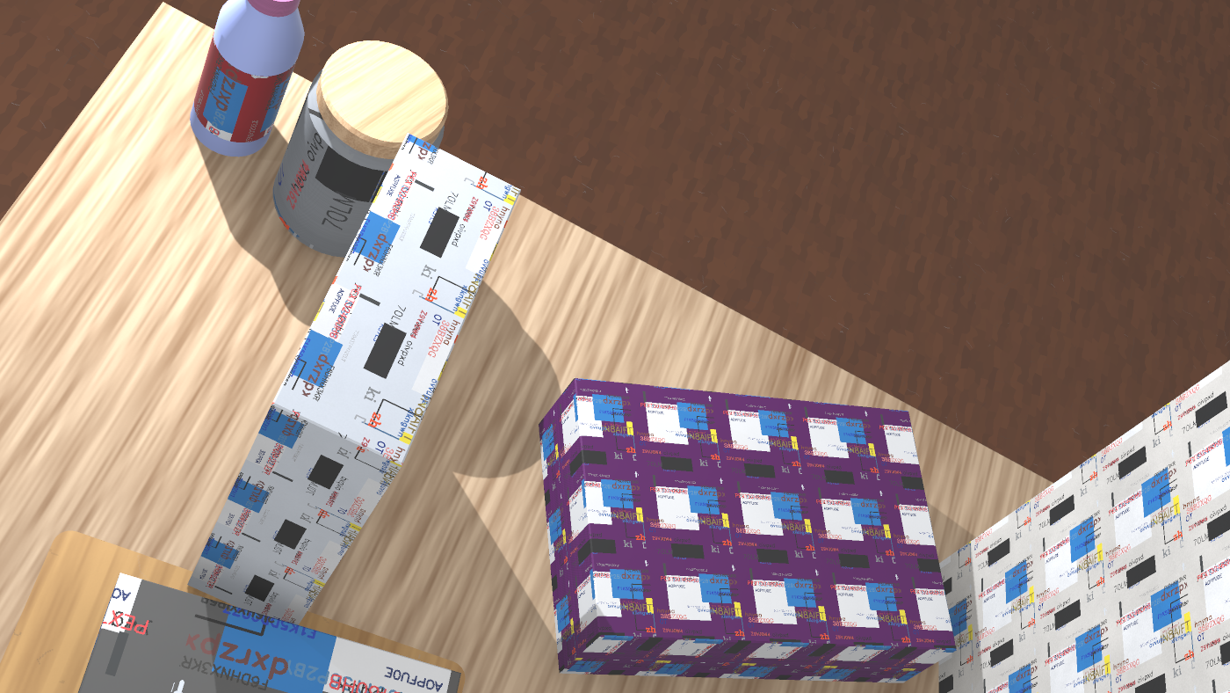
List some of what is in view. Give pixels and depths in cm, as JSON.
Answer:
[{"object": "jar", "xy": [354, 139], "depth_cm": 89.7}]

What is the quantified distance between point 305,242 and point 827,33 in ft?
5.057

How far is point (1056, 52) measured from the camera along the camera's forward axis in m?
2.567

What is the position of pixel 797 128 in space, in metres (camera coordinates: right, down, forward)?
(0.249, -0.296, 2.274)

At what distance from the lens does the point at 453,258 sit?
763 mm

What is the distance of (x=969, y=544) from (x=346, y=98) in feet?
1.503

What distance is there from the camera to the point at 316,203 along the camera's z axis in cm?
94.7

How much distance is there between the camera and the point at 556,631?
36.46 inches

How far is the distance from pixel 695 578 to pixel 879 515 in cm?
13.3

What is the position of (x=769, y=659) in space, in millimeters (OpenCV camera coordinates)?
(86, 174, 930)

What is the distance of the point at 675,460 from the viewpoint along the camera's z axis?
0.938 meters

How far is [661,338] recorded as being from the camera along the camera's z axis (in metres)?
1.054

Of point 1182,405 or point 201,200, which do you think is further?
point 201,200

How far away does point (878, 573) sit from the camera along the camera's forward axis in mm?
954

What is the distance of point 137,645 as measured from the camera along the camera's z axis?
79.7cm

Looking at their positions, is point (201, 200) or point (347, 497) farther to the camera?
point (201, 200)

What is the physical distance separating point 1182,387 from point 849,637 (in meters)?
1.544

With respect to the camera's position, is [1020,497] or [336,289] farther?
[1020,497]
